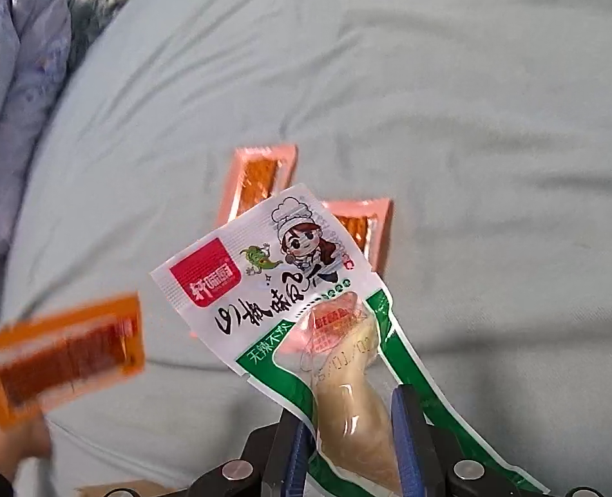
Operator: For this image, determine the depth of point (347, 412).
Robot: 107 millimeters
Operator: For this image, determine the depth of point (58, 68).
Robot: 795 millimeters
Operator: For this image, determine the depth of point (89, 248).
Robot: 476 millimeters
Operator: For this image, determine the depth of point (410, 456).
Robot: 76 millimeters
